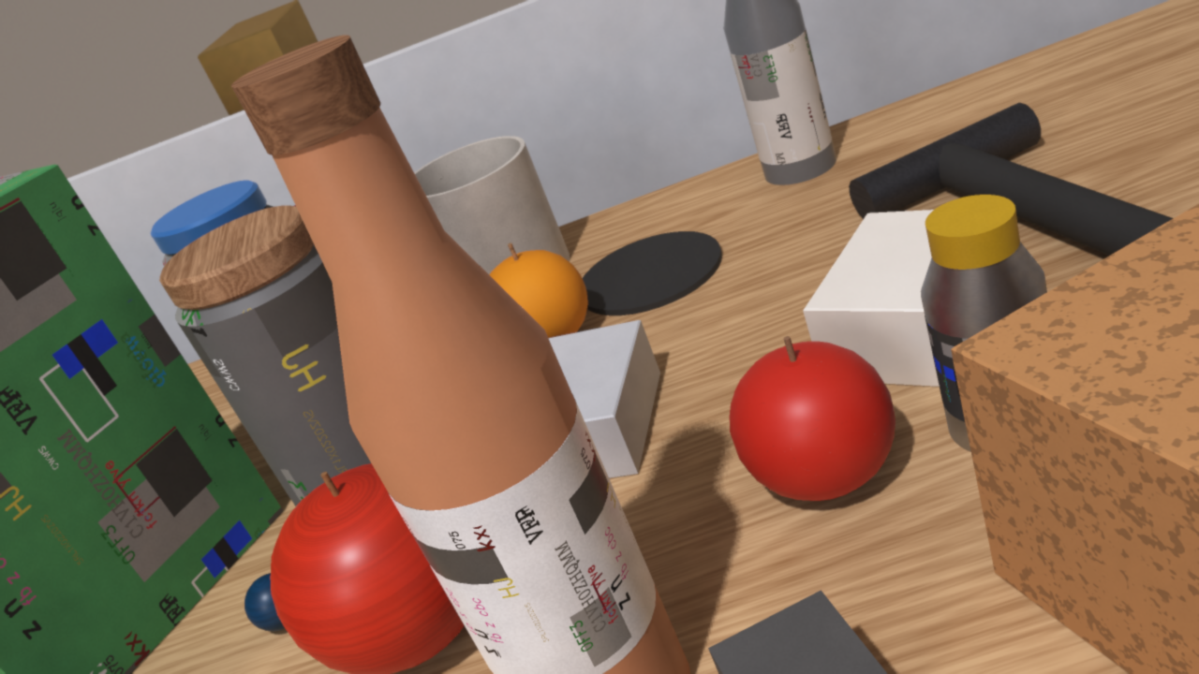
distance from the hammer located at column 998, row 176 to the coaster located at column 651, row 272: 200 millimeters
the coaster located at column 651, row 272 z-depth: 596 millimeters
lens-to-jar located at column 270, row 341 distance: 412 millimeters
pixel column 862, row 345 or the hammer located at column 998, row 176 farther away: the hammer located at column 998, row 176
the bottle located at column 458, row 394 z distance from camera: 249 millimeters
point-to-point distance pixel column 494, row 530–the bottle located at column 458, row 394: 42 millimeters
